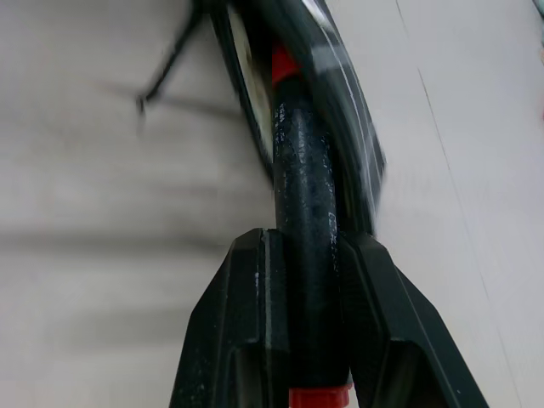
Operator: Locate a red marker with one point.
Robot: column 306, row 256
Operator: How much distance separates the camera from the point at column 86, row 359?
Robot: 0.114 m
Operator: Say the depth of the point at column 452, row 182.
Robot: 0.264 m
